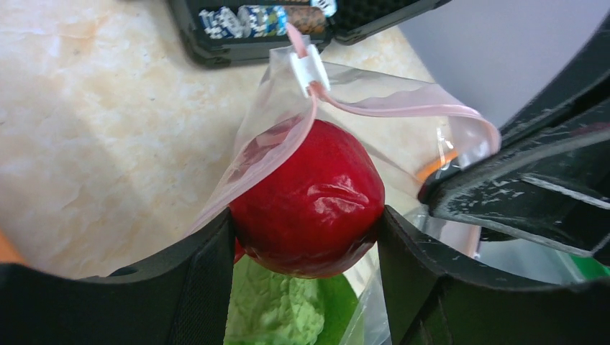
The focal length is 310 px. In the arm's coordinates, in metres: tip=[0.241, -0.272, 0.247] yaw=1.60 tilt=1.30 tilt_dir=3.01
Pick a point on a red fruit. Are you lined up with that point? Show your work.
Red fruit: pixel (308, 213)
Where the gripper would land if lowered vertically: (310, 212)
Error right in the image ≈ -0.019 m
Error up in the image ≈ -0.010 m
Image right, in the arm's axes = (cos(yaw), sin(yaw)) = (cos(1.60), sin(1.60)) = (-0.029, 1.000)
Image up, in the arm's axes = (-sin(yaw), cos(yaw)) = (-1.000, -0.029)
Move = error right * image right + error up * image up = -0.019 * (-0.029, 1.000) + (-0.010) * (-1.000, -0.029) = (0.011, -0.019) m
Target = tip + move = (0.241, -0.272) + (0.011, -0.019) = (0.252, -0.291) m
Distance to move = sqrt(0.011^2 + (-0.019)^2) = 0.022 m
Lined up (within 0.02 m)? 0.022 >= 0.02, so no
